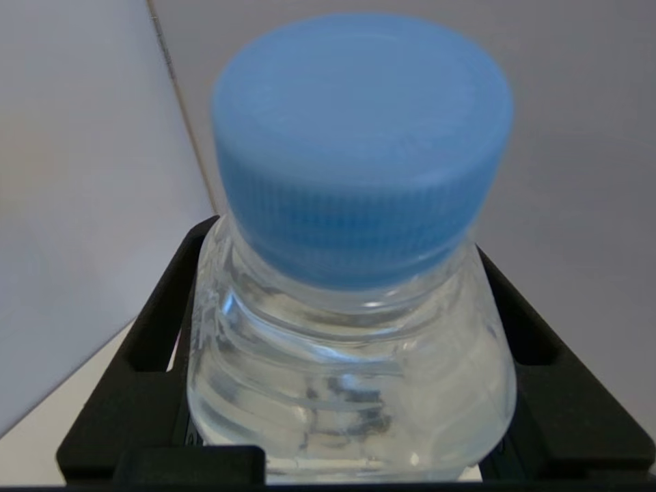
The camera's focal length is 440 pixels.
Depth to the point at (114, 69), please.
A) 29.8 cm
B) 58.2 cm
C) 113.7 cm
A
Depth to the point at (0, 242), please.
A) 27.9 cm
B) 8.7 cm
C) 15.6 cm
A
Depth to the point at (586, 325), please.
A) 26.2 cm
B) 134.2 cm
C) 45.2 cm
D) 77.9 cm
A
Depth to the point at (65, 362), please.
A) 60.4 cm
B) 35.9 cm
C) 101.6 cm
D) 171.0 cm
B
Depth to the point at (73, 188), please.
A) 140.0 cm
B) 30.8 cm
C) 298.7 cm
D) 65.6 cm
B
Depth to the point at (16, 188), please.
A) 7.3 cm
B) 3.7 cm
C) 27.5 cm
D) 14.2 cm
C
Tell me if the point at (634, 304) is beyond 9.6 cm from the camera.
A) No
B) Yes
B
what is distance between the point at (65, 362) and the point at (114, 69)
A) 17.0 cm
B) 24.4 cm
B
